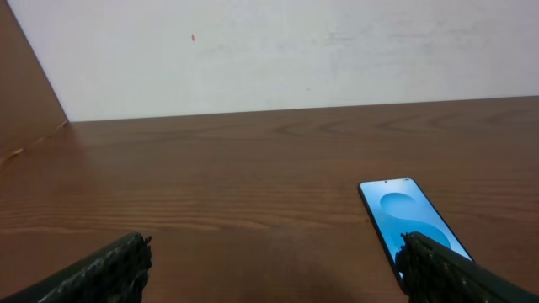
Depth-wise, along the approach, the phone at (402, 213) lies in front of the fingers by 17.7 cm.
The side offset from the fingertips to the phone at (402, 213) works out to 15.0 cm to the right.
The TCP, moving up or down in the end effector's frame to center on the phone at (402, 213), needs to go 12.7 cm down.
